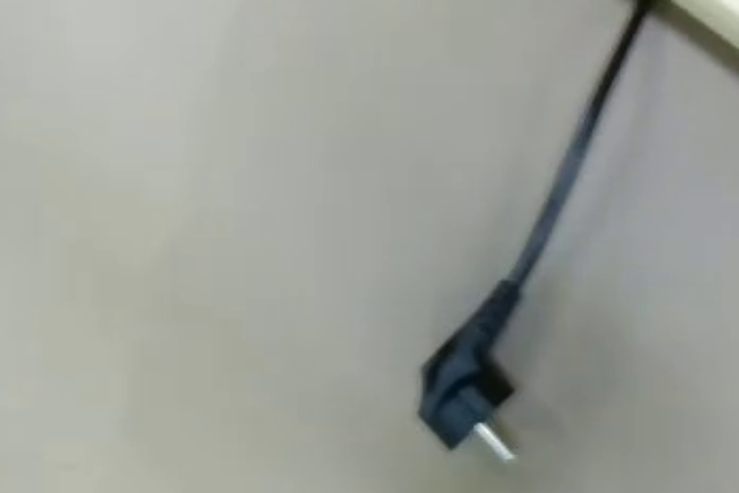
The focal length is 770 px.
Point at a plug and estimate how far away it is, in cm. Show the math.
Location: (468, 385)
Edges: (424, 368), (503, 370)
Span in pixels = √((503 − 424)² + (370 − 368)²) = 79 px
Physical span ≈ 3.2 cm
Distance = focal length × physical span ÷ span in pixels = 770 × 3.2 ÷ 79 = 31.2 cm
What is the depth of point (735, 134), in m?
0.313
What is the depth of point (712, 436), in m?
0.315
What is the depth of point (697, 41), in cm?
31.5
